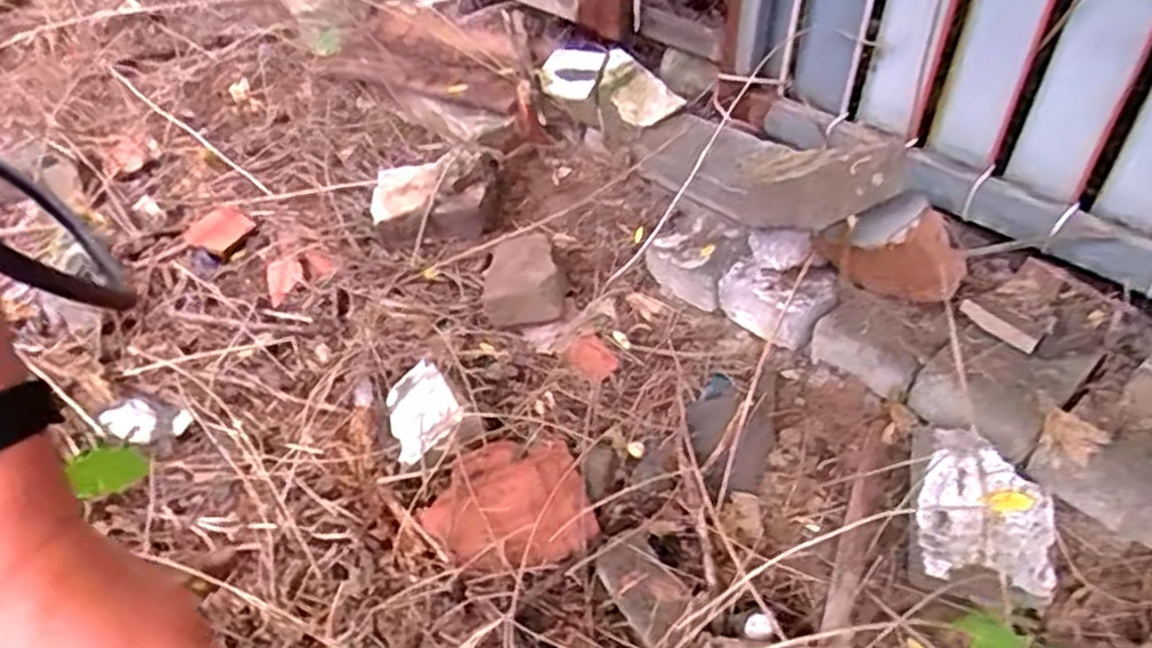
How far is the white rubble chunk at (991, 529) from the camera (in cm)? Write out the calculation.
Edges: (983, 439), (983, 603)
True span ≈ 14.9 cm
Span in pixels = 603 - 439 = 164 px
Focal length ≈ 800 px
Depth = focal length · true span / span in pixels = 800 · 14.9 / 164 = 72.7 cm
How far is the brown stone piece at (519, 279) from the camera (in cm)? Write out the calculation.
Edges: (524, 235), (524, 326)
True span ≈ 11.9 cm
Span in pixels = 326 - 235 = 91 px
Depth = focal length · true span / span in pixels = 800 · 11.9 / 91 = 104.6 cm
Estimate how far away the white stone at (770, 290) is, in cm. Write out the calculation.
Edges: (810, 233), (746, 330)
True span ≈ 13.4 cm
Span in pixels = √((810 - 746)² + (330 - 233)²) = 116 px
Depth = focal length · true span / span in pixels = 800 · 13.4 / 116 = 92.4 cm
